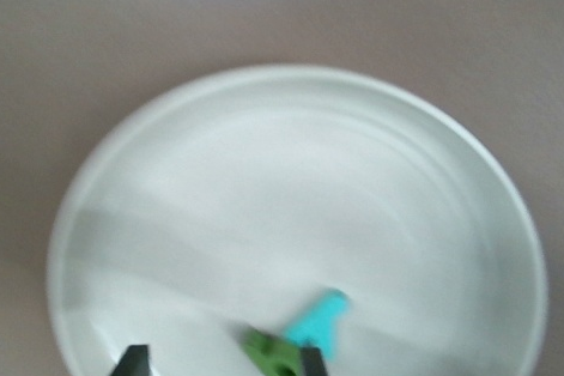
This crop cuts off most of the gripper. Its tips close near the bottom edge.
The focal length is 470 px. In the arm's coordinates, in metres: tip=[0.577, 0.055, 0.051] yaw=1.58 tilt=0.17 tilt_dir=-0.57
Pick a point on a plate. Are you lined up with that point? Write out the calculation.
Plate: at (260, 188)
Going straight down, the gripper lands at: (241, 307)
Gap right in the image ≈ 0.010 m
Gap up in the image ≈ 0.056 m
Image right, in the arm's axes = (cos(yaw), sin(yaw)) = (cos(1.58), sin(1.58)) = (-0.009, 1.000)
Image up, in the arm's axes = (-sin(yaw), cos(yaw)) = (-1.000, -0.009)
Move = gap right · image right + gap up · image up = 0.010 · (-0.009, 1.000) + 0.056 · (-1.000, -0.009) = (-0.056, 0.009) m
Target = tip + move = (0.577, 0.055) + (-0.056, 0.009) = (0.521, 0.064) m
Distance to move = √((-0.056)² + 0.009²) = 0.057 m
Lined up (within 0.02 m)? 0.057 ≥ 0.02, so no
